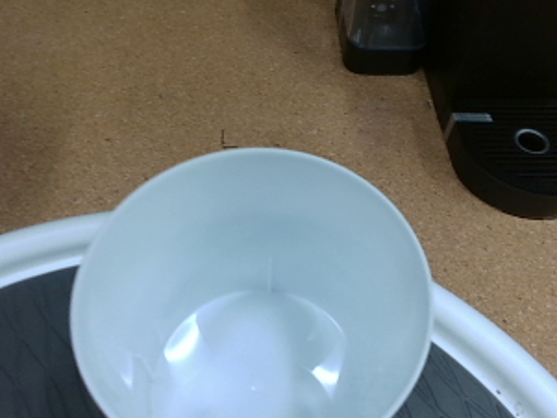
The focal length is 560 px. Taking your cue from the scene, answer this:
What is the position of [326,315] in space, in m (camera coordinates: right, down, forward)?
(0.015, 0.034, 0.182)

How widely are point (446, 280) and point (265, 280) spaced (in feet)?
0.862

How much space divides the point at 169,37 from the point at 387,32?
21.4 centimetres

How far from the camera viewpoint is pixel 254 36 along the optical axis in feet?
1.880

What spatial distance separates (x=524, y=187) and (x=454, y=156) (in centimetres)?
6.6

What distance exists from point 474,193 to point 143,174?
26.9cm

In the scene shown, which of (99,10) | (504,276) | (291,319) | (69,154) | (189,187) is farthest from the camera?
(99,10)

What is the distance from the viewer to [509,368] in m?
0.180

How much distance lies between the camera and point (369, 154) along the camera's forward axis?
48.3 centimetres

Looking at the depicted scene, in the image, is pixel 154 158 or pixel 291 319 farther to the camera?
pixel 154 158

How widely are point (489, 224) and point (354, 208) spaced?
1.119 feet

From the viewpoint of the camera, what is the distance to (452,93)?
484 mm

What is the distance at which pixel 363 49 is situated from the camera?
0.523 metres

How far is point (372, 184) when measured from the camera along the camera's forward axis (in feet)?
1.522

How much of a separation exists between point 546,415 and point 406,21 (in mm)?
408

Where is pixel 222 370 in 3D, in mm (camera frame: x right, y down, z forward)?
(-17, 50, 175)

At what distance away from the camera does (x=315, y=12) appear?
601mm

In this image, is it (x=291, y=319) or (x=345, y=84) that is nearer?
(x=291, y=319)

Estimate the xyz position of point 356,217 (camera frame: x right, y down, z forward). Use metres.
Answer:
(0.019, 0.002, 0.137)

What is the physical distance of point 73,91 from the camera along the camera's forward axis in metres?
0.515

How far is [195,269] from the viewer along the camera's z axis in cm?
16.6

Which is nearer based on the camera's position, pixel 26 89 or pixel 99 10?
pixel 26 89

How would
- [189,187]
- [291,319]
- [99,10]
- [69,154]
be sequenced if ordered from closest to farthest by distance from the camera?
[189,187], [291,319], [69,154], [99,10]
